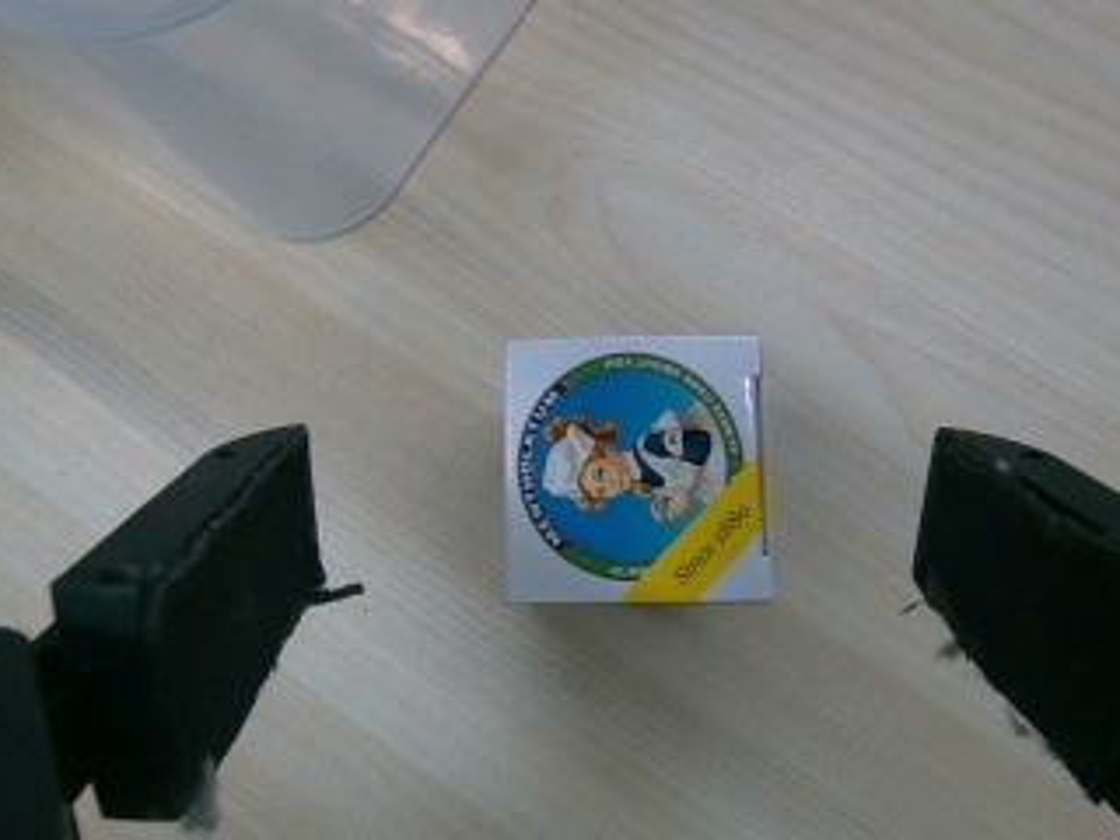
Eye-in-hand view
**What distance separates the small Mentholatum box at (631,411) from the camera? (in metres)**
Roughly 0.127 metres.

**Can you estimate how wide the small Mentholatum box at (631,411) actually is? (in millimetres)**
About 42 millimetres, judging by the image.

